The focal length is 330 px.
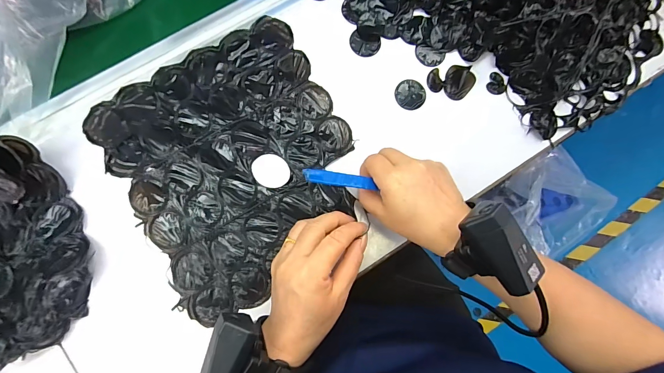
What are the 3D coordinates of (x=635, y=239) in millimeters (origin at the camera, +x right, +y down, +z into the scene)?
(1047, 184, 1135)

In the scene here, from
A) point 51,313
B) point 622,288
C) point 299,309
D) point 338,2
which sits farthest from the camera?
point 622,288

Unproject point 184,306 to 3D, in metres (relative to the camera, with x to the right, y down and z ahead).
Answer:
(-0.154, 0.125, 0.345)

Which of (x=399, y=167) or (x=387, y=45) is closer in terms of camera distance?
(x=399, y=167)

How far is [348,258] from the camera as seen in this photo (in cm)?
30.3

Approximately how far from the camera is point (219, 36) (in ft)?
1.229

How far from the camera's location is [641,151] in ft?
3.603

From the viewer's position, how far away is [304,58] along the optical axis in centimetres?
37.9

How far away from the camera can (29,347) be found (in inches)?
12.39

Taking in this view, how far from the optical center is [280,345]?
0.289 metres

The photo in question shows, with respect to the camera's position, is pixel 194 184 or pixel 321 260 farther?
pixel 194 184

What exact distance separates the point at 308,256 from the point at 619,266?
1.346m

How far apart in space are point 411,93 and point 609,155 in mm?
1189

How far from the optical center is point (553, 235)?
86.8 cm

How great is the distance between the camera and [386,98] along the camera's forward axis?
384mm

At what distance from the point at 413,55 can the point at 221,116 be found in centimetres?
23.4

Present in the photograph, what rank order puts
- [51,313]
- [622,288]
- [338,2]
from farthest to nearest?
[622,288] > [338,2] > [51,313]

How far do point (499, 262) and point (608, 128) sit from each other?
1.308 meters

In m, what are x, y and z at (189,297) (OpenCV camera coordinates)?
(-0.149, 0.116, 0.345)

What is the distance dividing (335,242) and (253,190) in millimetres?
124

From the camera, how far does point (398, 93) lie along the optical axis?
38.3cm

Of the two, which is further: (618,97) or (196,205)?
(618,97)

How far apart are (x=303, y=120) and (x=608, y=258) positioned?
51.35 inches
